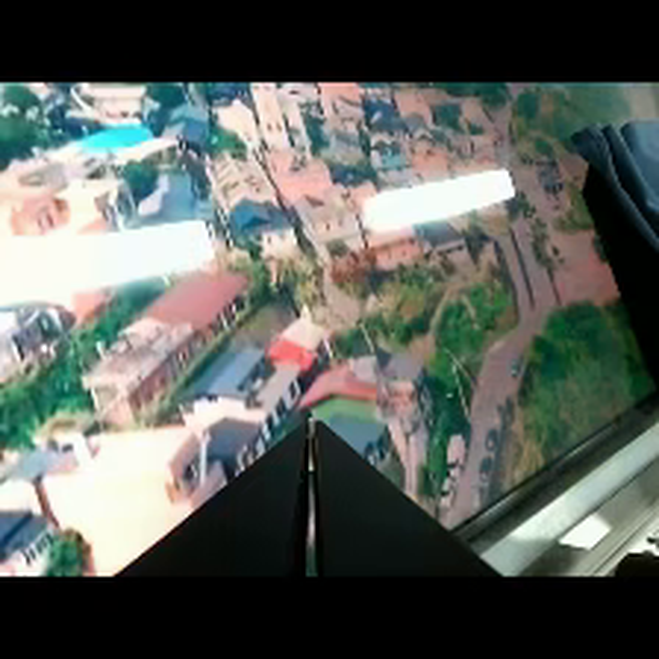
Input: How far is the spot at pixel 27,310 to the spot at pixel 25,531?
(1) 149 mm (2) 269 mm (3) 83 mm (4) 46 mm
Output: 1
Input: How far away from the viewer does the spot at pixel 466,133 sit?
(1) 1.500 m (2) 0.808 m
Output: 2
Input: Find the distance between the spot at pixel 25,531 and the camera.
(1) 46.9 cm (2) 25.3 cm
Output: 1
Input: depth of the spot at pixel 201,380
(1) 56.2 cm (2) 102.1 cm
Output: 1
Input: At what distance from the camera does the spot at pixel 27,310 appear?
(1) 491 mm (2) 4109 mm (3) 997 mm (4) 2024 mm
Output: 1
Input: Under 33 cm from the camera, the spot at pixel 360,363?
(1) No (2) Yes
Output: 1
